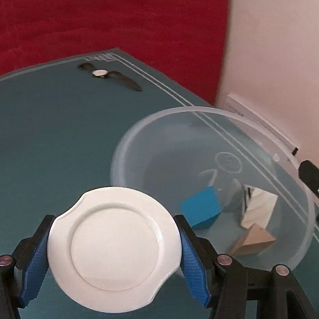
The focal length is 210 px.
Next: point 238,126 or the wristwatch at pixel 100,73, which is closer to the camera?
point 238,126

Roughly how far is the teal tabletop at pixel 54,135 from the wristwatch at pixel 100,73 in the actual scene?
Approximately 19.6 cm.

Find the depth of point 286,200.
It's roughly 22.2 cm from the lens.

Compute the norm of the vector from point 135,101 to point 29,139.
Around 17.3 cm.

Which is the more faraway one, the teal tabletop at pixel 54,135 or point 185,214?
the teal tabletop at pixel 54,135

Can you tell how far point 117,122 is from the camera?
The depth is 28.5 cm.

